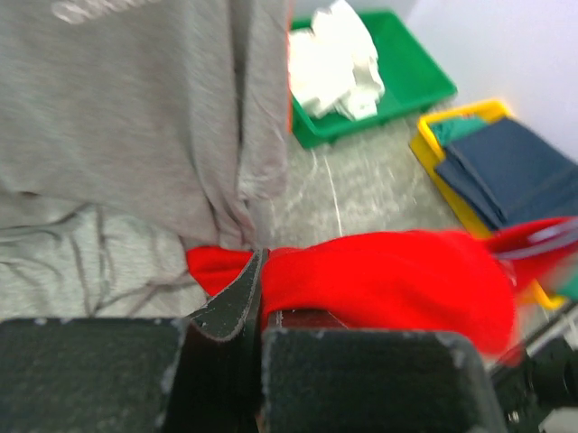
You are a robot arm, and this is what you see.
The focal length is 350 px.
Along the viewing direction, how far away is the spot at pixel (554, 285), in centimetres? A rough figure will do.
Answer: 54
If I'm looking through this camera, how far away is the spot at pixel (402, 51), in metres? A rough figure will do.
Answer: 0.76
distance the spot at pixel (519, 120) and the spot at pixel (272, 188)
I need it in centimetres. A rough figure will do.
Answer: 65
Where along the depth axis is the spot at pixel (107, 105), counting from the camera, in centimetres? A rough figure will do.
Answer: 24
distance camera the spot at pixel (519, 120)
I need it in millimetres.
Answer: 710
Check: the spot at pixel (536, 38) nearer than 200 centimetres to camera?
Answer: yes
